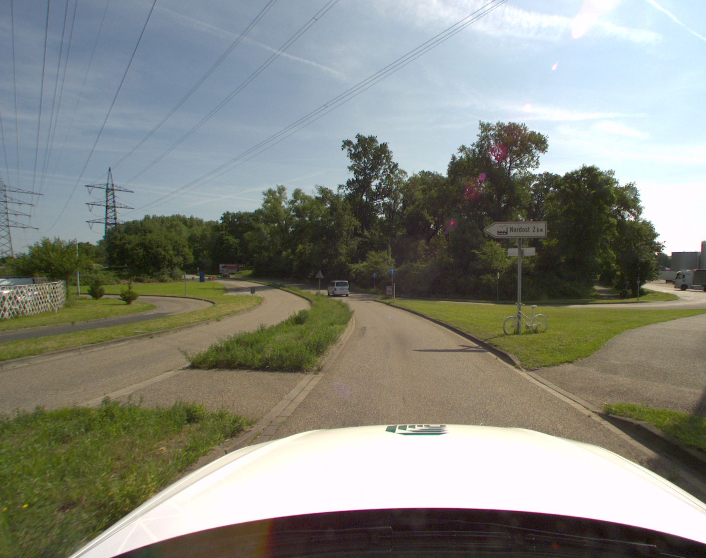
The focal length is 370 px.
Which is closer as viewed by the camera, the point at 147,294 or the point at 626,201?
the point at 626,201

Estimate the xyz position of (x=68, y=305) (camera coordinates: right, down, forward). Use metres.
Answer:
(-19.44, 1.85, 29.45)

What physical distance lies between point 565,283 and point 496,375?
3854cm

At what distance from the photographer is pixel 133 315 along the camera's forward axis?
27.2 metres

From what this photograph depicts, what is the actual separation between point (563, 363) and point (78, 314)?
1110 inches

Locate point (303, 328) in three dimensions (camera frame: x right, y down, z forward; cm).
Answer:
(-153, 163, 1279)

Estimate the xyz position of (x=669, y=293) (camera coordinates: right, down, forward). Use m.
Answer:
(45.07, 2.06, 45.74)

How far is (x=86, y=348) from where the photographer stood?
433 inches

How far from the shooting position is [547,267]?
42732mm

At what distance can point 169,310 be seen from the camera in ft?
114

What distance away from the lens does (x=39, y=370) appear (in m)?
8.58

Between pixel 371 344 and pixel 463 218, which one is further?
pixel 463 218

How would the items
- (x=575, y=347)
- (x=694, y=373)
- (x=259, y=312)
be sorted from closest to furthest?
(x=694, y=373)
(x=575, y=347)
(x=259, y=312)

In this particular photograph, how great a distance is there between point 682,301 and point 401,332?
43.8 m

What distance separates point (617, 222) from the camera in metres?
45.0

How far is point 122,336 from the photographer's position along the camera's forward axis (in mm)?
13354

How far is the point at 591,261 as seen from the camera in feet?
124

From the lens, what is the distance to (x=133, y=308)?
3165 cm

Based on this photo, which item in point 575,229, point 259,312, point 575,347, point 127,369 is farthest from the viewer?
point 575,229

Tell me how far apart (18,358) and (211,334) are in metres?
5.54

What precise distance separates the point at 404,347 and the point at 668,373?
6173 mm

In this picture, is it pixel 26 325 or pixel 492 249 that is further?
pixel 492 249

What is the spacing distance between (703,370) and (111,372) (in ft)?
36.4
